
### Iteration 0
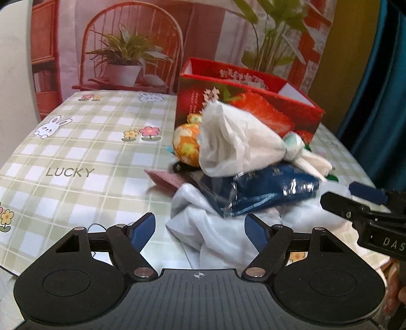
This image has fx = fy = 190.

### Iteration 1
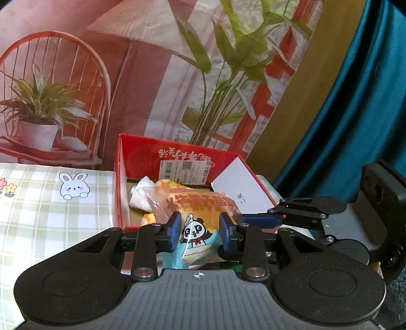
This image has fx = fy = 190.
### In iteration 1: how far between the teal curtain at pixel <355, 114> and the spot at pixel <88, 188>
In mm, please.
927


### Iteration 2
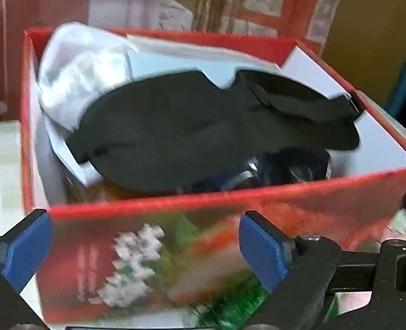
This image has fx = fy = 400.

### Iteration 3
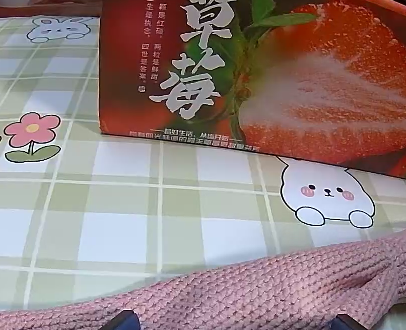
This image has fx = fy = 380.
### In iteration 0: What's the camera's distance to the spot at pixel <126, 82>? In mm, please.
620

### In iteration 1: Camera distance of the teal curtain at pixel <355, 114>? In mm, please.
544

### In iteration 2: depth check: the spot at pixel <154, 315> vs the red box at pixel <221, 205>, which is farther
spot at pixel <154, 315>

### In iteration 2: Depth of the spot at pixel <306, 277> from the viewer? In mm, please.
85

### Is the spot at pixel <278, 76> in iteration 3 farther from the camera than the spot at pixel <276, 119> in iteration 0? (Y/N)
N

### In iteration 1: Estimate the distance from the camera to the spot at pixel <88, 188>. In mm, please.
371

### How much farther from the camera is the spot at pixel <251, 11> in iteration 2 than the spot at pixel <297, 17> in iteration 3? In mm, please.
344

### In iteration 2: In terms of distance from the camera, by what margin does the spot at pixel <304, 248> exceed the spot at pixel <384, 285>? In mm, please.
22

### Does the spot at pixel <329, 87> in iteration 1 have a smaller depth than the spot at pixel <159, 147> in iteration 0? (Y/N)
N

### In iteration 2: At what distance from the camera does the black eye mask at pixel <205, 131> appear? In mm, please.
239

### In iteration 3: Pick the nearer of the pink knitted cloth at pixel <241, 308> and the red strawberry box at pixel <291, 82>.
pink knitted cloth

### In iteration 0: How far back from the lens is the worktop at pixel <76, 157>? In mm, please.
287

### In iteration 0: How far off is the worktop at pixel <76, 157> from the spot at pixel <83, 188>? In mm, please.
78

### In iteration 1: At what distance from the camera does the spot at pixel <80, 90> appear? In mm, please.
372

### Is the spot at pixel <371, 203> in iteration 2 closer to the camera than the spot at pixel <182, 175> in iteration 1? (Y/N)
Y

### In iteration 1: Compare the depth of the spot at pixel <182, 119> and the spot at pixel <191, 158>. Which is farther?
spot at pixel <182, 119>

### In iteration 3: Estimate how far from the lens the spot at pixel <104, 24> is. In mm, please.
196

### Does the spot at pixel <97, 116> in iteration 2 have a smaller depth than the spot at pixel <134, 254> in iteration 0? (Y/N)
N

